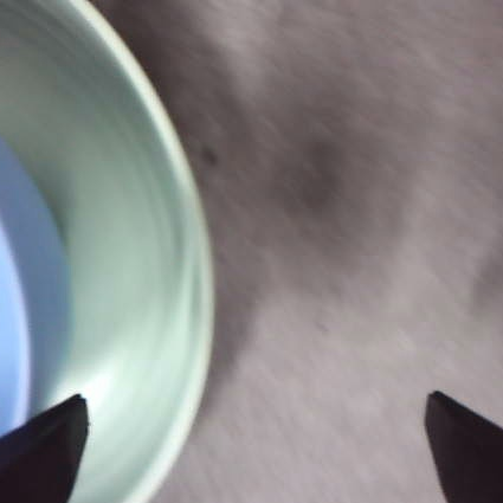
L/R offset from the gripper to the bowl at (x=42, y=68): left by 6.6 cm
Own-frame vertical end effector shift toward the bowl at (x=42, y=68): up
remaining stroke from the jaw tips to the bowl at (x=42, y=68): 7.3 cm
